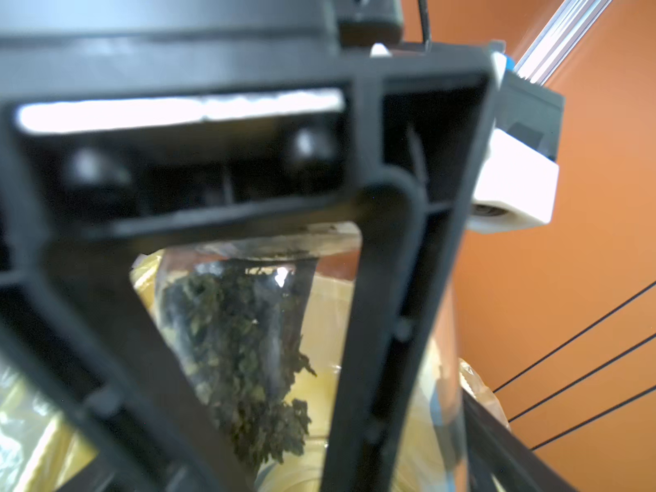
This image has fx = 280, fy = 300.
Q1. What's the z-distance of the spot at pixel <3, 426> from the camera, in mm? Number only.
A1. 84

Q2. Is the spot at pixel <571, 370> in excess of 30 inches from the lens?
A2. no

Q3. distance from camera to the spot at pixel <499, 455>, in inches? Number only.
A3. 2.8

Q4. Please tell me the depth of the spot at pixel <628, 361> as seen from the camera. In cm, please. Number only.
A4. 34.1

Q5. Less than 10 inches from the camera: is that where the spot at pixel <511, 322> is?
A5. no

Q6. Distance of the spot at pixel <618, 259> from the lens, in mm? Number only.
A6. 370

